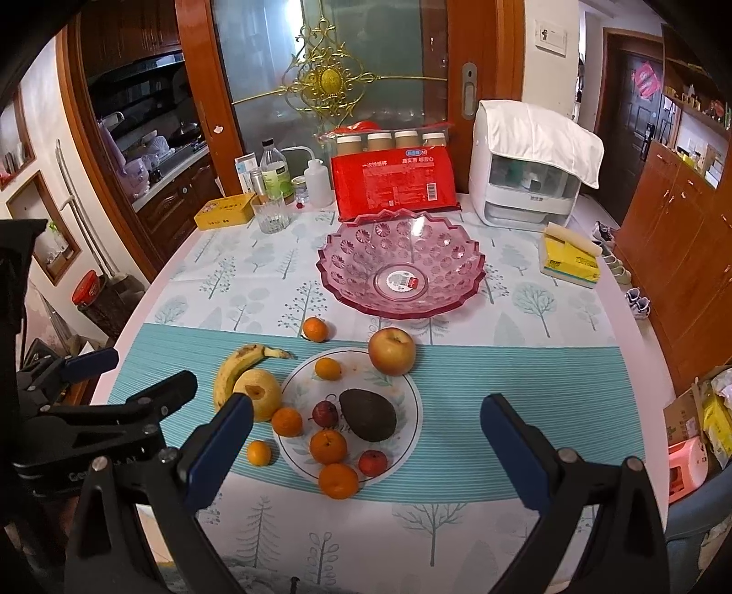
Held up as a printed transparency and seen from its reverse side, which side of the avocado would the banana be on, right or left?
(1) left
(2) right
2
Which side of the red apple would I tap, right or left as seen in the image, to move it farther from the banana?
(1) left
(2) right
1
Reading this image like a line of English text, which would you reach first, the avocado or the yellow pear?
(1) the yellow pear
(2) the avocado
1
